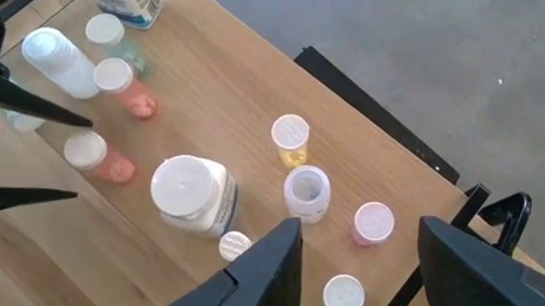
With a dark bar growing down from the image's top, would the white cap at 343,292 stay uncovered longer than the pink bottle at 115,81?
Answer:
yes
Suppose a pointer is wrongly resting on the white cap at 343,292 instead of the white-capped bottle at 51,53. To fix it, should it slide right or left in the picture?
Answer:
left
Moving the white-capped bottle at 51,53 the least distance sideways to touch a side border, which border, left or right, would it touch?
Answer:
left
